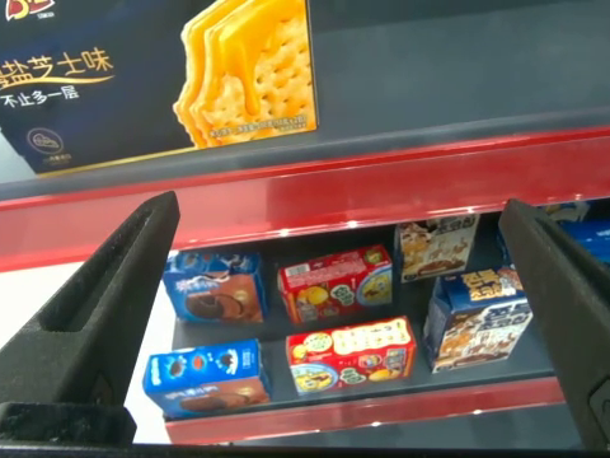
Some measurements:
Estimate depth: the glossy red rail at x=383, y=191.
about 8.9 inches
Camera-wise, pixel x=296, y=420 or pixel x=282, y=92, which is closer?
pixel x=282, y=92
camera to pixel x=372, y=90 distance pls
about 9.9 inches
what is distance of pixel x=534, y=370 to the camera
about 19.6 inches
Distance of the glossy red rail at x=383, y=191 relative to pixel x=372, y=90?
about 2.7 inches
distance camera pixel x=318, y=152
about 8.8 inches
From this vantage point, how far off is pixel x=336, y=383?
about 19.4 inches
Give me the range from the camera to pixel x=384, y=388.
about 19.7 inches
